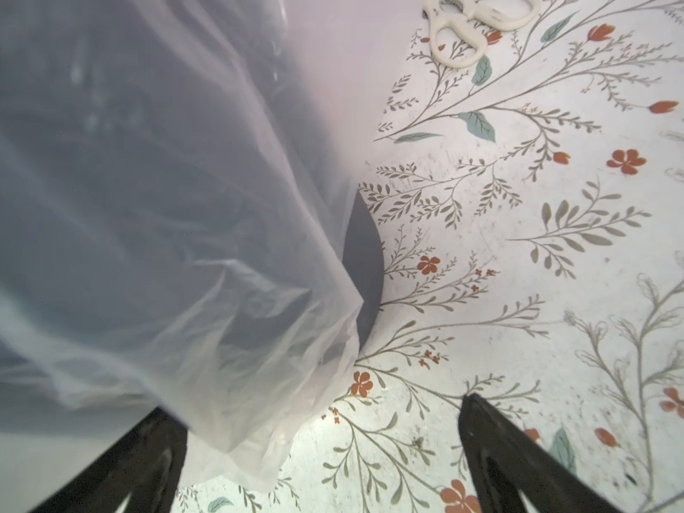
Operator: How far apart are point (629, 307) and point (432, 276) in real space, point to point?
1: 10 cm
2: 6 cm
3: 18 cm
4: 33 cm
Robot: 1
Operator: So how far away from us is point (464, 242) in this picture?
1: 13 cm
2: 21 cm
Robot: 2
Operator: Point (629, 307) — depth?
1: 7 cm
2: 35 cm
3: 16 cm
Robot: 3
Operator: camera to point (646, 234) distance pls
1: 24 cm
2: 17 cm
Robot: 2
